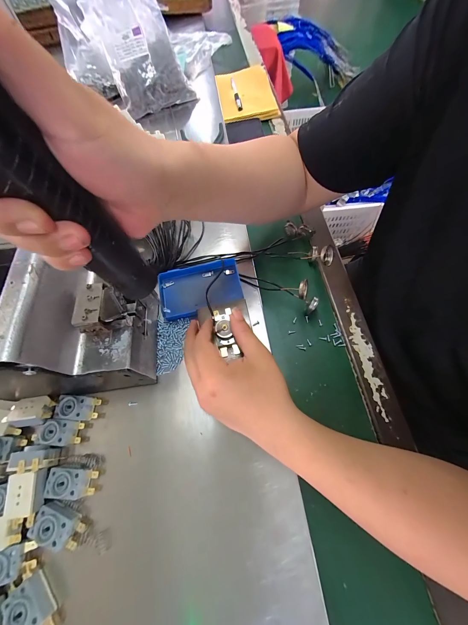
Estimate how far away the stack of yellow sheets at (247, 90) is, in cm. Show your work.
Endpoints: (220, 104), (272, 90)
Real span ≈ 12.9 cm
Apparent span = sqrt((272 - 220)^2 + (104 - 90)^2) = 54 px
Focal length ≈ 240 px
Depth = focal length * real span / apparent span = 240 * 12.9 / 54 = 57.3 cm
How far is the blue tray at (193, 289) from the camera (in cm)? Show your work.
Endpoints: (159, 298), (240, 280)
Real span ≈ 11.6 cm
Apparent span = sqrt((240 - 159)^2 + (298 - 280)^2) = 83 px
Depth = focal length * real span / apparent span = 240 * 11.6 / 83 = 33.5 cm
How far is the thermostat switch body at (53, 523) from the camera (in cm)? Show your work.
Endpoints: (35, 518), (78, 543)
Real span ≈ 5.0 cm
Apparent span = sqrt((78 - 35)^2 + (543 - 518)^2) = 50 px
Depth = focal length * real span / apparent span = 240 * 5.0 / 50 = 24.0 cm
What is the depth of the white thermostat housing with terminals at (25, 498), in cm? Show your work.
Endpoints: (30, 471), (30, 522)
Real span ≈ 5.1 cm
Apparent span = 522 - 471 = 51 px
Depth = focal length * real span / apparent span = 240 * 5.1 / 51 = 24.0 cm
